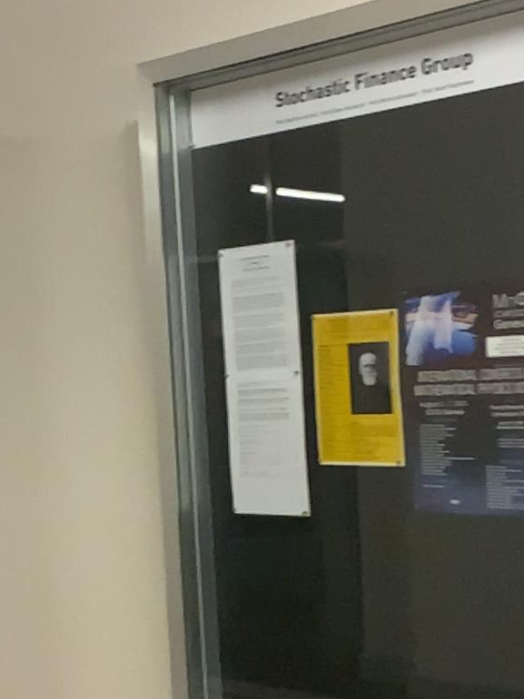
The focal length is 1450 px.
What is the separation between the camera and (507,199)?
2.54 m

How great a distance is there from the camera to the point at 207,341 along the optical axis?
304 centimetres

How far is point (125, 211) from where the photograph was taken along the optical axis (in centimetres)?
332

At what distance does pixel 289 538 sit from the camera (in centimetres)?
292

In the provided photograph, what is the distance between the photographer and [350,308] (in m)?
2.79

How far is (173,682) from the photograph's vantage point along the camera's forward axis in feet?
10.4

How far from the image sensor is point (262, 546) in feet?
9.73

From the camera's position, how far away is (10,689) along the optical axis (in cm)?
370

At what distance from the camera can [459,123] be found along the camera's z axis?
2601 mm
